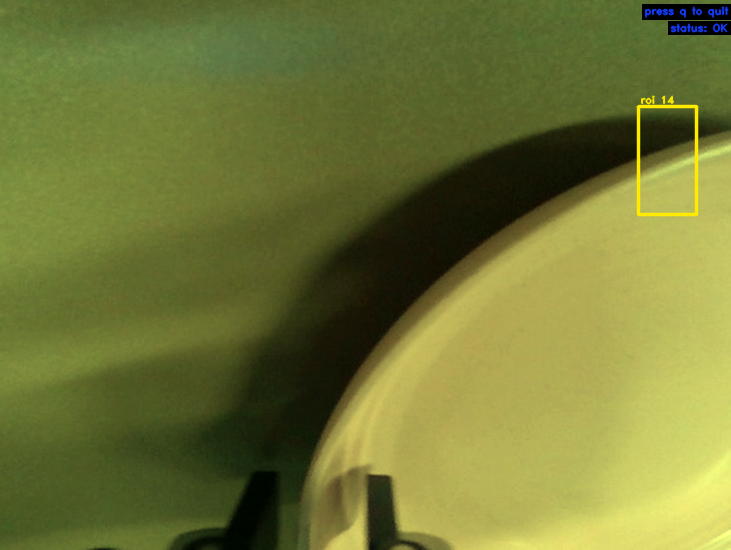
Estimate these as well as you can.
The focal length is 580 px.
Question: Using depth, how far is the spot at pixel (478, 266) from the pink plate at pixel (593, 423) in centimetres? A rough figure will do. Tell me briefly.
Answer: Close to 8 centimeters.

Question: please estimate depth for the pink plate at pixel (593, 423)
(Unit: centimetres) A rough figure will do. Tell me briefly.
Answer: About 16 centimeters from the camera.

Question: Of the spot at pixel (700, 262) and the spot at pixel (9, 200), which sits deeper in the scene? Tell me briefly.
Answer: Probably the spot at pixel (700, 262).

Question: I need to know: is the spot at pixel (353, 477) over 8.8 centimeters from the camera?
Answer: Yes

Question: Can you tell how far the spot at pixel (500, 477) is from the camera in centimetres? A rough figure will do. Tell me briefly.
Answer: 17 centimeters, roughly.

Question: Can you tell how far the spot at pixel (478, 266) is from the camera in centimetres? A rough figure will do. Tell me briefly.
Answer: About 11 centimeters.

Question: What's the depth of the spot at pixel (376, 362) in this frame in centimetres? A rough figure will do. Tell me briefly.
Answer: Estimated at 11 centimeters.

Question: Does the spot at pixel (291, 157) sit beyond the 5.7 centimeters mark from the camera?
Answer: Yes

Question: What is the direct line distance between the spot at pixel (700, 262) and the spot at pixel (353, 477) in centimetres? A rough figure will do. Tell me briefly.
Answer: I get 10 centimeters.

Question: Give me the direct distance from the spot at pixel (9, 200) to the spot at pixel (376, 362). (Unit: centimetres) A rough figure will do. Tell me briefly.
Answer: roughly 7 centimeters

